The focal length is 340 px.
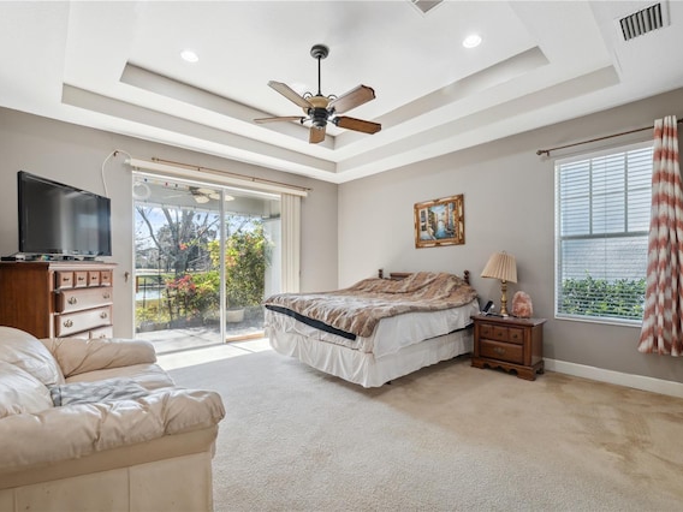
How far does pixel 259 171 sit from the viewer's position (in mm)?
5200

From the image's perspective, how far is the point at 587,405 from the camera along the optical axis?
106 inches

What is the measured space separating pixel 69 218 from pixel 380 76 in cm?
317

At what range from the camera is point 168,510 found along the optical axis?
1.08m

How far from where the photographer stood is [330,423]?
2442 millimetres

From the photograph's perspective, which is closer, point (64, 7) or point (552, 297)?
point (64, 7)

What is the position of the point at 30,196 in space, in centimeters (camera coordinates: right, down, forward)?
(-241, -46, 268)

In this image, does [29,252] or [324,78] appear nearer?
[29,252]

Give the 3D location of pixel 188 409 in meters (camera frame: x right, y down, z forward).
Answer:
(-0.48, 0.48, 1.07)

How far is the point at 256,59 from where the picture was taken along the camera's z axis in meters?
3.08

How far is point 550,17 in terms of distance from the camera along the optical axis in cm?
231

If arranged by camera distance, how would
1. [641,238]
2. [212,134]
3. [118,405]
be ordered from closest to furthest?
[118,405] < [641,238] < [212,134]

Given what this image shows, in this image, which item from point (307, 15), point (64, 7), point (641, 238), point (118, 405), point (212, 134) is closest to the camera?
point (118, 405)

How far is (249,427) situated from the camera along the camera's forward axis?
2.40 metres

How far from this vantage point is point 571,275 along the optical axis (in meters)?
3.54

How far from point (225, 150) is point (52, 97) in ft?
5.82

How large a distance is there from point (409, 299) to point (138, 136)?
3.68 m

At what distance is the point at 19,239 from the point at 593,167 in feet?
16.6

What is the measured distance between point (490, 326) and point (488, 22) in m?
2.75

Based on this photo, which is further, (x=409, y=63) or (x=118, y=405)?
(x=409, y=63)

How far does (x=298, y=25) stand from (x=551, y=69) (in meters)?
2.13

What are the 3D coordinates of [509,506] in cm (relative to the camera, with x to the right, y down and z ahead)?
(79, 118, 160)

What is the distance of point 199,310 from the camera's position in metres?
4.78
